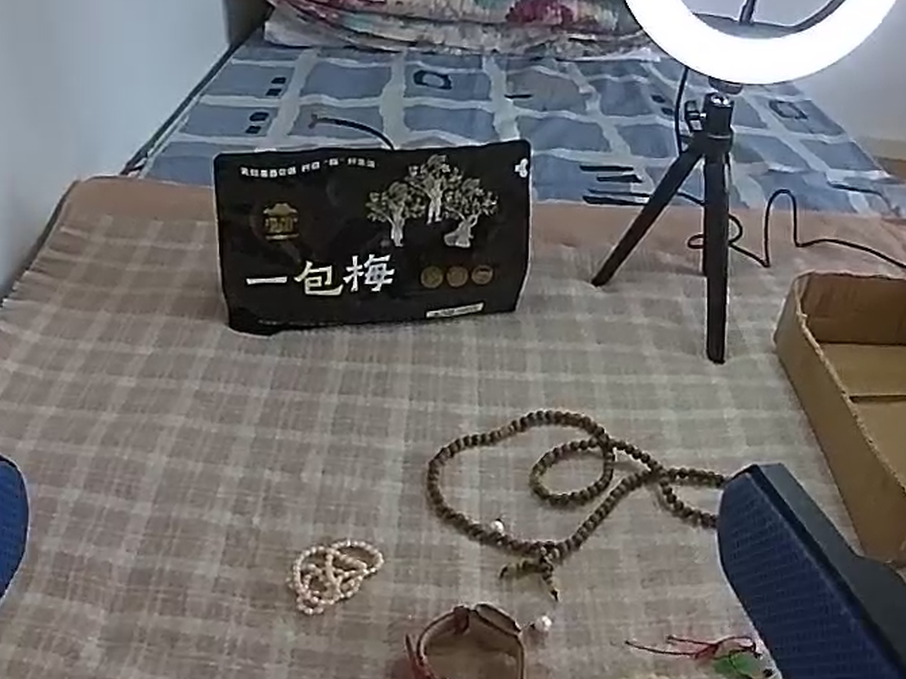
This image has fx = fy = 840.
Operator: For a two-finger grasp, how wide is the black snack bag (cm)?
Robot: 13.7 centimetres
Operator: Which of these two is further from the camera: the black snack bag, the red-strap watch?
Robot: the black snack bag
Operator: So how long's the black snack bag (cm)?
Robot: 23.6 centimetres
